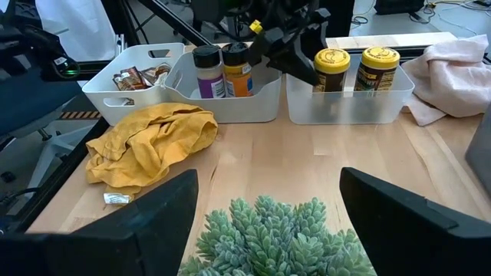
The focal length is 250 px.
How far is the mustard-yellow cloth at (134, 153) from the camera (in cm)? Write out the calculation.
True size ≈ 19.5 cm
Endpoints: (91, 183), (201, 108)
Size in the image = √((201 − 91)² + (183 − 108)²) = 133 px
Distance = focal length × true size / size in the image = 250 × 19.5 / 133 = 36.7 cm
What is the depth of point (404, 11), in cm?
307.6
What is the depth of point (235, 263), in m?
0.14
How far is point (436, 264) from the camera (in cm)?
6.0
